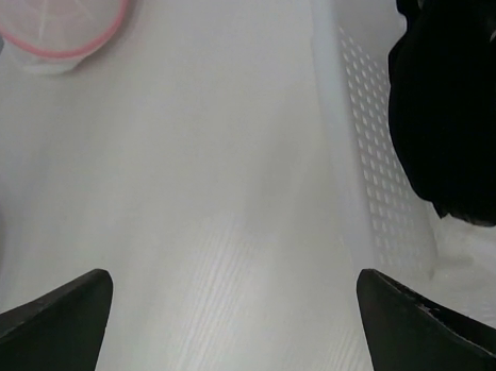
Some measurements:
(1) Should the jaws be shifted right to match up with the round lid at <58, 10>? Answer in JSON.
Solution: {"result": false}
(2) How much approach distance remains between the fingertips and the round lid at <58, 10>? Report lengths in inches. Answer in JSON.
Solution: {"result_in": 15.4}
